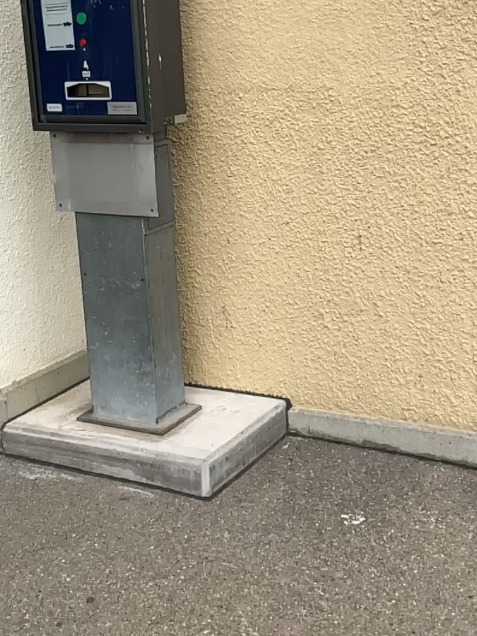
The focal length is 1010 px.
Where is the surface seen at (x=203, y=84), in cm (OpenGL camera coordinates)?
(-12, 78, -334)

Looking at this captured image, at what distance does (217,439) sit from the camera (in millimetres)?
3245

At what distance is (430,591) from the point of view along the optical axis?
262cm

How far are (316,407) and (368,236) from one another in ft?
2.11

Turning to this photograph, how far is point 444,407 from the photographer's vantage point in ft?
10.7

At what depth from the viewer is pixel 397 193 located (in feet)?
10.2

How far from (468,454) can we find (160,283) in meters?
1.17

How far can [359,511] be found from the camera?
3030 millimetres

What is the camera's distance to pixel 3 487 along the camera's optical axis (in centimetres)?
323

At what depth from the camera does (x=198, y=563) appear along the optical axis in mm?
2782

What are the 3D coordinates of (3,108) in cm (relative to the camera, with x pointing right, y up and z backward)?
(-78, 69, -329)

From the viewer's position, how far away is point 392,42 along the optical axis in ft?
9.80

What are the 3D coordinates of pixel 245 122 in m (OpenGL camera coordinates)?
(0.02, 0.65, -3.30)

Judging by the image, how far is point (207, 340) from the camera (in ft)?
11.9
